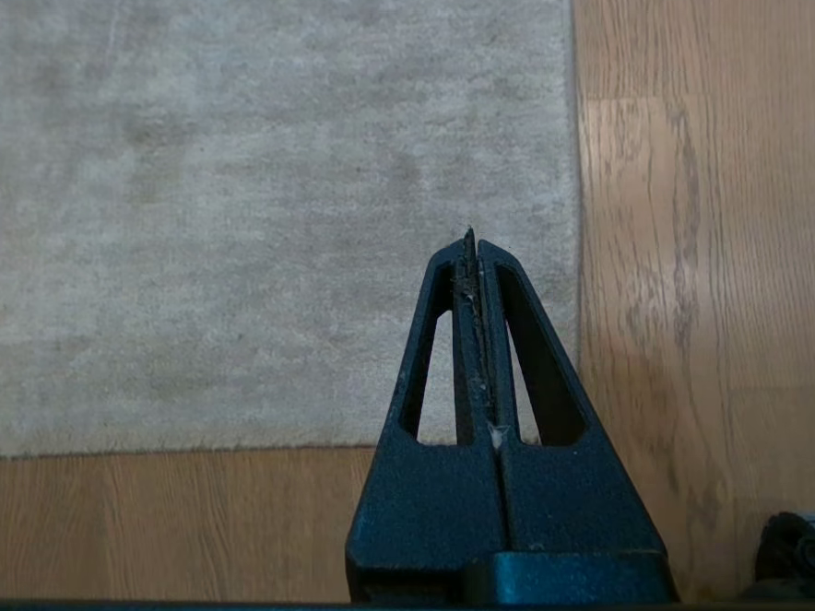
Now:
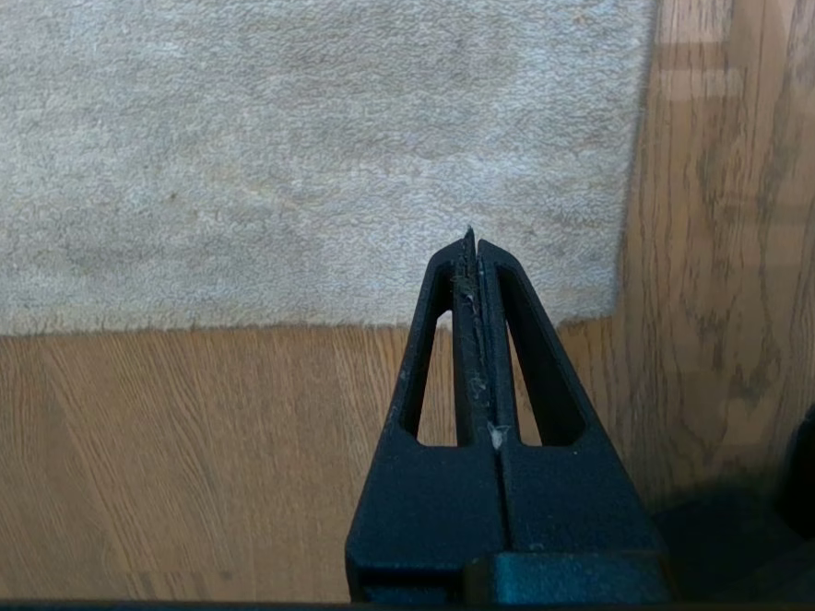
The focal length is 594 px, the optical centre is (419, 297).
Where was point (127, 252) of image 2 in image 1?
[197, 379]
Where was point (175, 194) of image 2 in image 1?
[242, 335]
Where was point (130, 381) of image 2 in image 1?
[173, 498]
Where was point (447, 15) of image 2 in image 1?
[444, 215]
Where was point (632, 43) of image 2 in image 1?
[567, 234]
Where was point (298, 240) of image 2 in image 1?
[330, 372]
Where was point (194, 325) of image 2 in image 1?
[238, 445]
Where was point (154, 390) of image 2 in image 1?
[192, 507]
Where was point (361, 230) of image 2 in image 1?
[379, 364]
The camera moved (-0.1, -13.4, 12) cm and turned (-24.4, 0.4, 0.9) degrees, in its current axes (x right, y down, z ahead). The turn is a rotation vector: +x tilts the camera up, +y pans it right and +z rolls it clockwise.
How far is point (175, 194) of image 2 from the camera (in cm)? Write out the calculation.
Match in image 1: (242, 335)
Lens distortion: small
With the camera's turn undone = (242, 335) rotated by (24.4, -0.4, -0.9) degrees = (224, 75)
Disparity in y = 75 - 194 = -119 px
Pixels from centre = 75 - 297 = -222 px
Depth = (focal length * move down - pixels from centre * move ahead) / disparity = (594 * (-13.4) - (-222) * 12) / (-119) = (-7959.6 - (-2664)) / (-119) = -5295.6 / (-119) = 44.5 cm
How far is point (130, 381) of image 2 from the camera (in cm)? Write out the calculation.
Match in image 1: (173, 498)
Lens distortion: small
With the camera's turn undone = (173, 498) rotated by (24.4, -0.4, -0.9) degrees = (181, 242)
Disparity in y = 242 - 381 = -139 px
Pixels from centre = 242 - 297 = -55 px
Depth = (focal length * move down - pixels from centre * move ahead) / disparity = (594 * (-13.4) - (-55) * 12) / (-139) = (-7959.6 - (-660)) / (-139) = -7299.6 / (-139) = 52.5 cm
